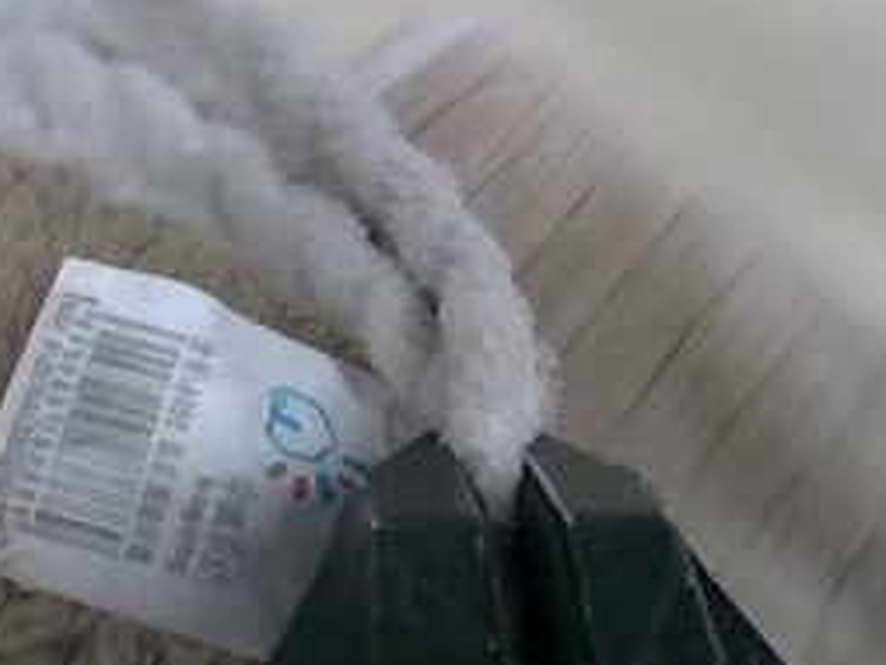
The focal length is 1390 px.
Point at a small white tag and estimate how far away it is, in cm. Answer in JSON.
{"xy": [145, 456], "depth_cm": 10.2}
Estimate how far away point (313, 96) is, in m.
0.120
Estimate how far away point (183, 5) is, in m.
0.130
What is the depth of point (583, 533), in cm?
7.6
